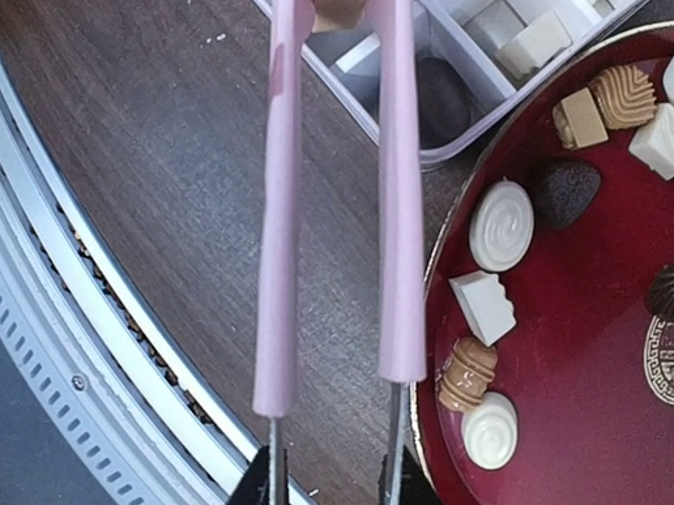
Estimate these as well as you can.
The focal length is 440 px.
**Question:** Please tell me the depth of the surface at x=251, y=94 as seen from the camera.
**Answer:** approximately 0.202 meters

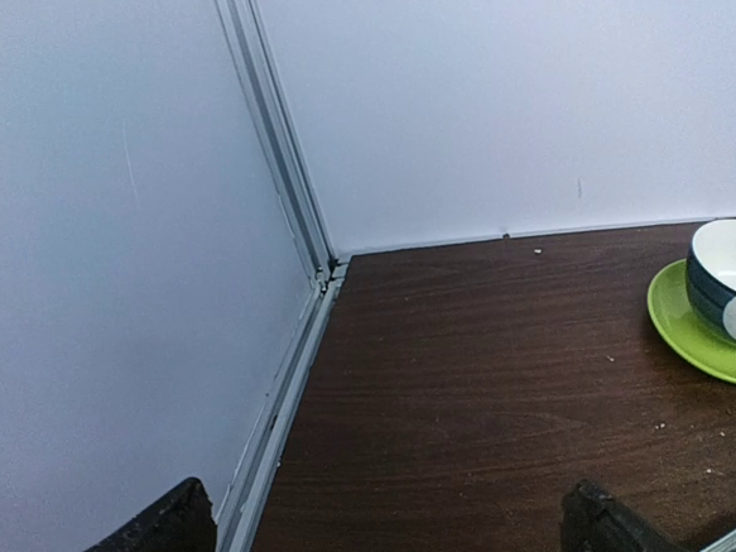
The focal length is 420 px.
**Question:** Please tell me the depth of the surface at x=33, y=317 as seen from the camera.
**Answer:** approximately 0.163 meters

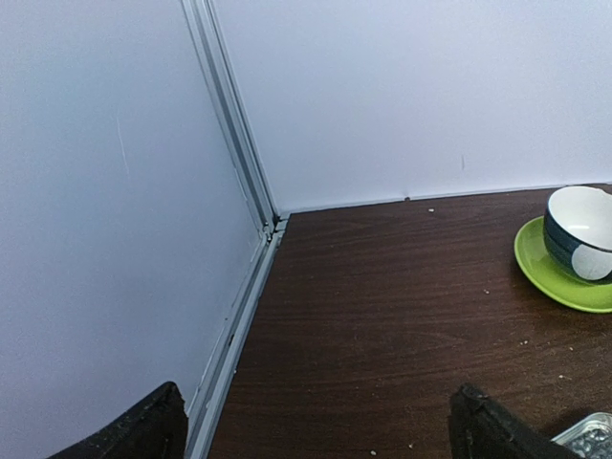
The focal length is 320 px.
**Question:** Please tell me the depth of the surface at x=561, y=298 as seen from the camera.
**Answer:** approximately 0.225 meters

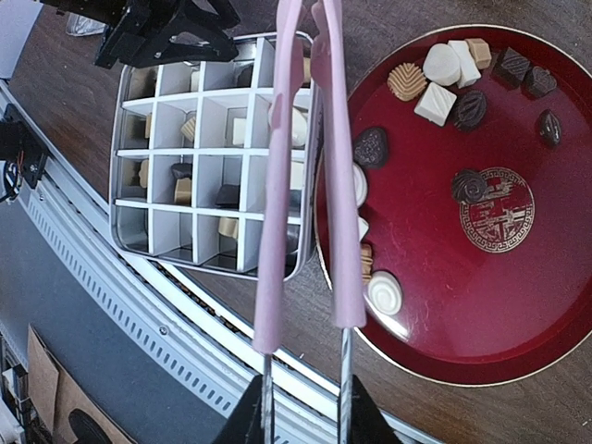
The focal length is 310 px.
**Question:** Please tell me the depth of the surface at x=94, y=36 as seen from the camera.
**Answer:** approximately 0.310 meters

